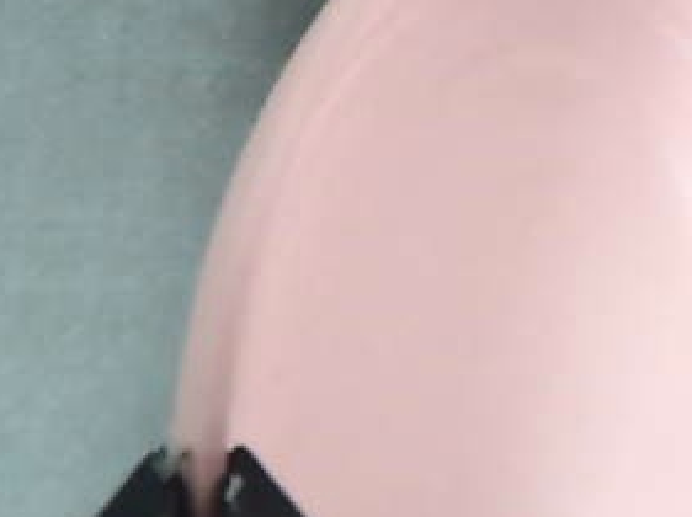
Tell me the distance from the camera to the pink plate located at x=575, y=340.

About 204 mm.

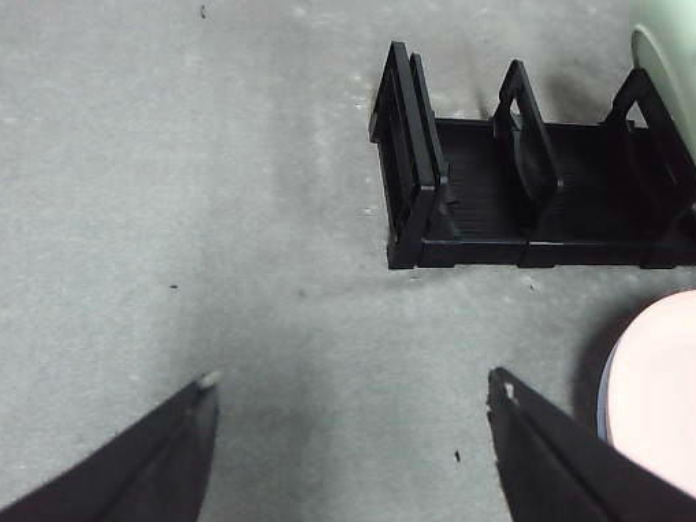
Tell me the distance from the camera to point x=14, y=269.

About 346 mm.

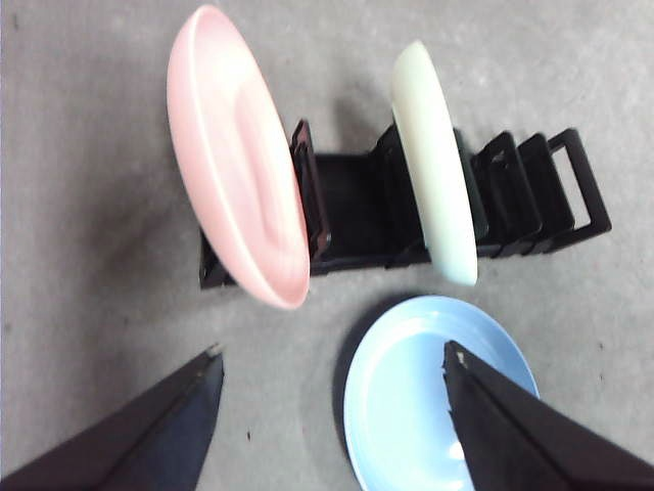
Tell me the distance from the camera to the blue plate located at x=409, y=400.

About 399 mm.

